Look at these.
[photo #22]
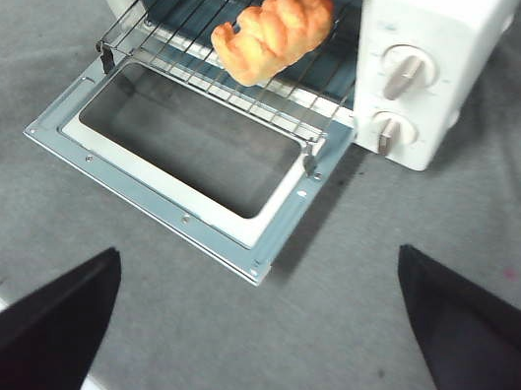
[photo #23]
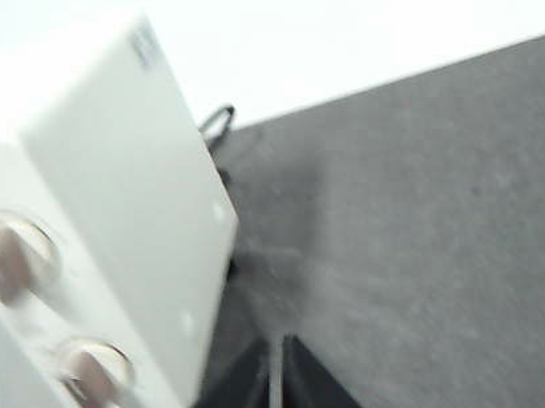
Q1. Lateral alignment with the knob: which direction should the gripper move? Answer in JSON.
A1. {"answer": "left"}

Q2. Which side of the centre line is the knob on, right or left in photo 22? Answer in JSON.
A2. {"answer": "right"}

